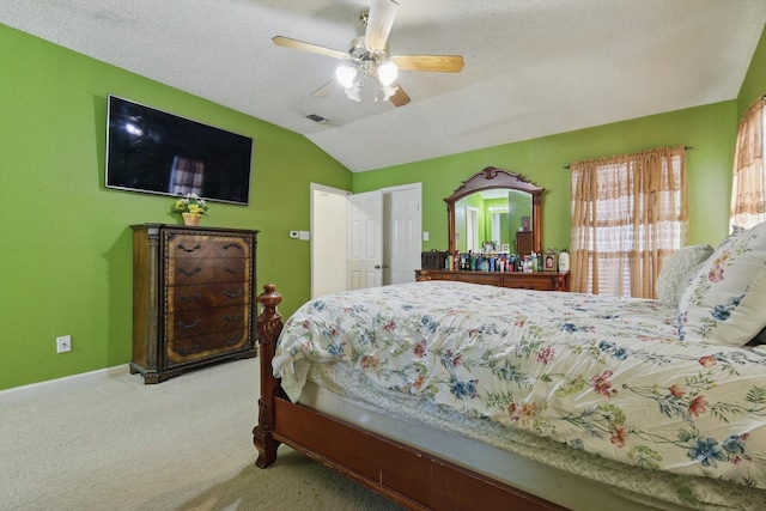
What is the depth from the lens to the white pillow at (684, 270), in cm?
162.4
